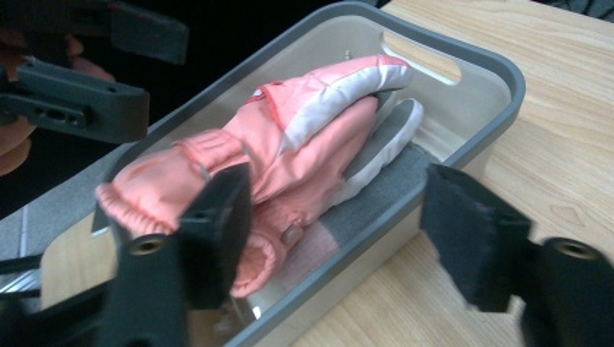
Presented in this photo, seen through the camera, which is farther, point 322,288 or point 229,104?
point 229,104

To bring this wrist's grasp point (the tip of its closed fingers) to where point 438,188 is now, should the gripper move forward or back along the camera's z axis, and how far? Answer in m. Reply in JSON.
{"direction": "back", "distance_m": 0.020}

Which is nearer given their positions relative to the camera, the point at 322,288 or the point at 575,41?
the point at 322,288

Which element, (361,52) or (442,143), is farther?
(361,52)

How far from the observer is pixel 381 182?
24.3 centimetres

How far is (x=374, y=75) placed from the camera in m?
0.19

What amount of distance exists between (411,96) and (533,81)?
0.11 metres

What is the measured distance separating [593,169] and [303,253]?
220mm

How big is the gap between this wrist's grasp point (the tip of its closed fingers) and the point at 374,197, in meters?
0.13

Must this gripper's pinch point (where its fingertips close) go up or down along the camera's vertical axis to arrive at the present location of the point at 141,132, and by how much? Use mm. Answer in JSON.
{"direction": "up", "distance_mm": 23}

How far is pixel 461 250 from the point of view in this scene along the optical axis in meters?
0.08

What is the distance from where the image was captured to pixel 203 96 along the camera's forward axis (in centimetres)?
27.2

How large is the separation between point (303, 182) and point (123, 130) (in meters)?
0.10

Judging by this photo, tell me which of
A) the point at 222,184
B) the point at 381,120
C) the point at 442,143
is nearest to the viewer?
the point at 222,184

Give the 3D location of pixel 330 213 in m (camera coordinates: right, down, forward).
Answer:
(0.018, 0.030, 0.233)

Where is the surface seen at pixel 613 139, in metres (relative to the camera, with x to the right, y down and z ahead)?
(0.231, -0.025, 0.236)

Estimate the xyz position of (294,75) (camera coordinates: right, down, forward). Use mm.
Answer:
(-12, -95, 308)

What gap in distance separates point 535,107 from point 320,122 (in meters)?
0.21

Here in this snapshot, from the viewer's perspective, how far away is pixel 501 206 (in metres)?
0.07

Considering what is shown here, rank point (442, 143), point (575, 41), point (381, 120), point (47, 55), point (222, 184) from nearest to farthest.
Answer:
1. point (222, 184)
2. point (47, 55)
3. point (381, 120)
4. point (442, 143)
5. point (575, 41)

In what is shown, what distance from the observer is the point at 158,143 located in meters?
0.27

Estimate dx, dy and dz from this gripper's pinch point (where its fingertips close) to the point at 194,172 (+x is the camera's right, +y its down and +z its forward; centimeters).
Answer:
(-6.0, -0.7, 3.2)

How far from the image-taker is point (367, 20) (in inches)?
10.86

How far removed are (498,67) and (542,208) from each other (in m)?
0.11

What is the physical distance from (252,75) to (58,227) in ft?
4.81

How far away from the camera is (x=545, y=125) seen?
0.26 m

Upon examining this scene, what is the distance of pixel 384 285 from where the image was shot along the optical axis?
0.748ft
